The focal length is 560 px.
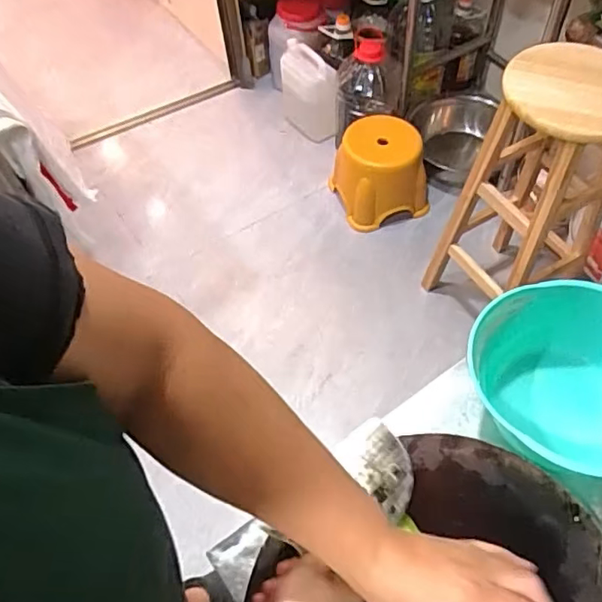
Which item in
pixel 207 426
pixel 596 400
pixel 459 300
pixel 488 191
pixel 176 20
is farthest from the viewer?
pixel 176 20

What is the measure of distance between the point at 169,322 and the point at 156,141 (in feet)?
5.543

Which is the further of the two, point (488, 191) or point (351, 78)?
point (351, 78)

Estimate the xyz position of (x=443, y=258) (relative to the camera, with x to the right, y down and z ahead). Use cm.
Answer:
(37.8, -11.1, 141.8)

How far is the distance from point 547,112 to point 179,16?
1940mm

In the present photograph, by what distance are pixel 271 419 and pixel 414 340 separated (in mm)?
1105

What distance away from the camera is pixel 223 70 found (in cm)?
210.5

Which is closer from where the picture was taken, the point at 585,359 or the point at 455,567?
the point at 455,567

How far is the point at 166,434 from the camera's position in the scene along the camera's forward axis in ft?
1.213

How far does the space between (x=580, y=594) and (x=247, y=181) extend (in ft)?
4.900

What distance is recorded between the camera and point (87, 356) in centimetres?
32.3

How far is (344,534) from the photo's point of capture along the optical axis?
378mm

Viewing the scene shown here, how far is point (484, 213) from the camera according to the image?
139.0cm

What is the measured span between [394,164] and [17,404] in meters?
1.434

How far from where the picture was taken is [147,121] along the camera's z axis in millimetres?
1974

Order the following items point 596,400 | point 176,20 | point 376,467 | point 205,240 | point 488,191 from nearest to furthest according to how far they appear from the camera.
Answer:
point 376,467 → point 596,400 → point 488,191 → point 205,240 → point 176,20

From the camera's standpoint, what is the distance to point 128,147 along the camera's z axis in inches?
75.58

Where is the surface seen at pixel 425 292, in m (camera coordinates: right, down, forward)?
(0.353, -0.023, 1.524)

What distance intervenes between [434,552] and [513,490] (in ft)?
0.622

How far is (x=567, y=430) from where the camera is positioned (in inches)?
23.15

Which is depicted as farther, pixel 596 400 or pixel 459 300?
pixel 459 300

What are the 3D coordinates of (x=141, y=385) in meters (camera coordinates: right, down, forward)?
(-0.091, 0.050, 0.346)

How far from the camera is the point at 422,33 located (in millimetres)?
1798
